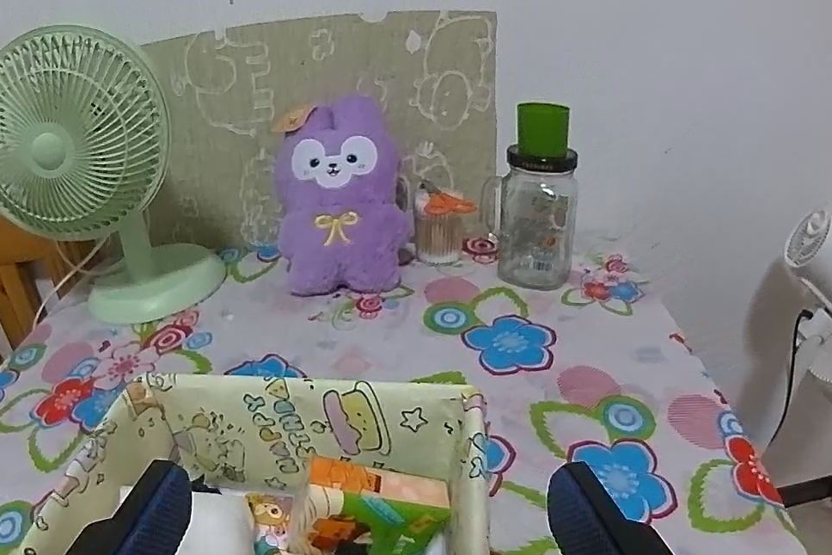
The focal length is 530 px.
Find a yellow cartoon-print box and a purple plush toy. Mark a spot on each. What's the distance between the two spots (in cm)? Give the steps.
Yellow cartoon-print box: at (235, 430), depth ~ 29.7 cm
Purple plush toy: at (345, 229), depth ~ 53.8 cm
Offset in the image plane ~ 16.9 cm
Depth offset = 53.8 - 29.7 = 24.1 cm
Straight-line distance = sqrt(offset in the image plane**2 + depth offset**2) = sqrt(16.9**2 + 24.1**2) = 29.4 cm
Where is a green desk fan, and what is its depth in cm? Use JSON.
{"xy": [69, 135], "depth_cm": 39.5}
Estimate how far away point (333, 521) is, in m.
0.246
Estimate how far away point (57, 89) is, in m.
0.375
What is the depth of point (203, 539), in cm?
23.6
